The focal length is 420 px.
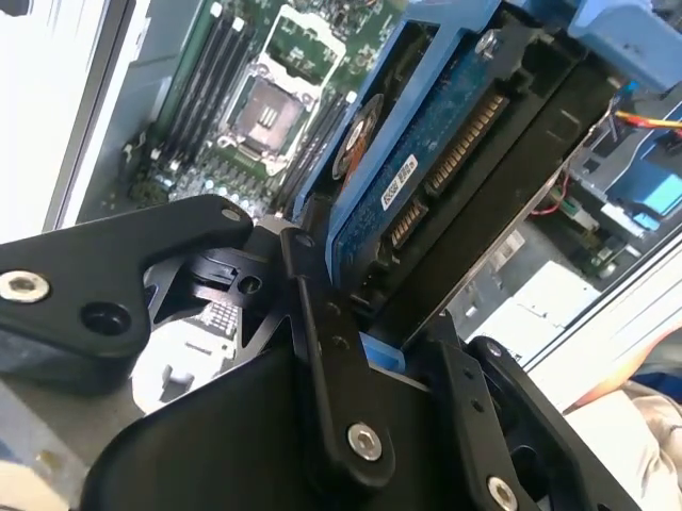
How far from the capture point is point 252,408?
6.8 cm

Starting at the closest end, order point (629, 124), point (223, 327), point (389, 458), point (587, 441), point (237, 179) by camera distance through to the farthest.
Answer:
point (389, 458)
point (629, 124)
point (223, 327)
point (237, 179)
point (587, 441)

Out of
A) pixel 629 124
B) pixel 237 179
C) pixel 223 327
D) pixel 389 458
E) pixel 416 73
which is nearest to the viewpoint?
pixel 389 458

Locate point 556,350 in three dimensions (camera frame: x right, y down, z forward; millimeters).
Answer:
(195, 83, 378)

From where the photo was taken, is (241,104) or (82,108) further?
(241,104)

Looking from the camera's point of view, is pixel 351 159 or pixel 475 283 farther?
pixel 475 283

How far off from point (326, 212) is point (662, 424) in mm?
982

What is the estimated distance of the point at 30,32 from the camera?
15.59 inches

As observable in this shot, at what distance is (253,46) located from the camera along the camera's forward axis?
0.383 m

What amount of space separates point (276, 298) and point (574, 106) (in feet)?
0.245

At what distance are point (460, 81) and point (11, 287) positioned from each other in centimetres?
9.6

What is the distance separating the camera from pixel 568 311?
357 millimetres

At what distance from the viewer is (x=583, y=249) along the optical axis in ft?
1.236

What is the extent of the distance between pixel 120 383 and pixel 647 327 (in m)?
0.441

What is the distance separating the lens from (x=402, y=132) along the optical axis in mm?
114

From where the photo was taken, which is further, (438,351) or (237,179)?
(237,179)

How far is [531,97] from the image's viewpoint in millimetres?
83

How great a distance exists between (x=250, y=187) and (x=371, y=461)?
0.411 m

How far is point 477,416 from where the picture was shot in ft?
0.269

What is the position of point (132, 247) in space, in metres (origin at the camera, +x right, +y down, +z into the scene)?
(-0.039, -0.002, 0.079)

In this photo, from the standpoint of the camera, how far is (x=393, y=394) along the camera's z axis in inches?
3.43

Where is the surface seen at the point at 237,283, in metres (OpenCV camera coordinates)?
(-0.026, 0.006, 0.103)

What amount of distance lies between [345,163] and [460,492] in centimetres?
12.0
